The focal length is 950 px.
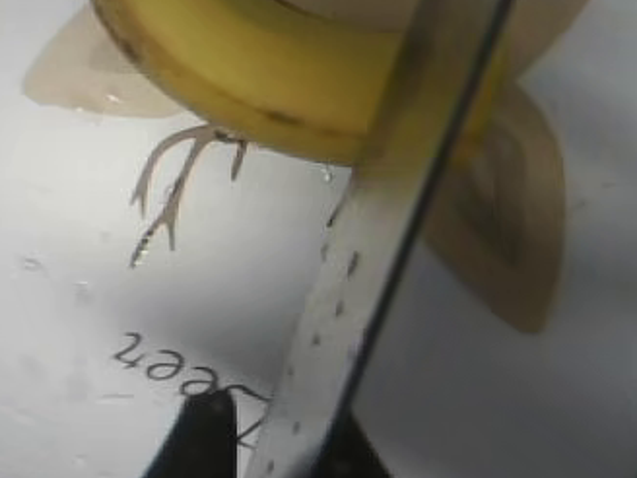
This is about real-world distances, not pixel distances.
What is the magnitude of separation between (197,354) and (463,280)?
6.8 centimetres

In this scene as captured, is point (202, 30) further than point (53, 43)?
No

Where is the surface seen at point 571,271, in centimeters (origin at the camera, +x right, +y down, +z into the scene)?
(6.1, 0.8, 23.8)

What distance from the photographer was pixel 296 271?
0.771ft

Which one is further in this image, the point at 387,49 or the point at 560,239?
the point at 560,239

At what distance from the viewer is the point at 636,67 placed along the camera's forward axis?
0.768ft

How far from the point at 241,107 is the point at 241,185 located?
34 mm

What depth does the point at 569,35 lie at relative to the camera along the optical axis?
0.763 ft

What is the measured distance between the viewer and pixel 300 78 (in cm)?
20.0

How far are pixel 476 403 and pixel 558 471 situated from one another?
0.086 feet

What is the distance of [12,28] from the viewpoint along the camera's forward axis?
22.9 cm

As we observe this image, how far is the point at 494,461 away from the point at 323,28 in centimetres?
11.4

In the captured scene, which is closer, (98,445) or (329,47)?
(329,47)

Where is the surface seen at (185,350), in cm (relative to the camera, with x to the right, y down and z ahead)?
(-3.3, 2.8, 23.6)

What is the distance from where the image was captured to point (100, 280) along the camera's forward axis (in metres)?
0.23

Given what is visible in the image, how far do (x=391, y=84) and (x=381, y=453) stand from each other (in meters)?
0.10

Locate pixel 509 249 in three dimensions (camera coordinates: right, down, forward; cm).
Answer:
(4.6, 0.3, 23.7)

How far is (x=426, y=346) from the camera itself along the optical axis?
23.8cm

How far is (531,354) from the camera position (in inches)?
9.42

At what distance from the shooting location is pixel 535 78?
0.765ft
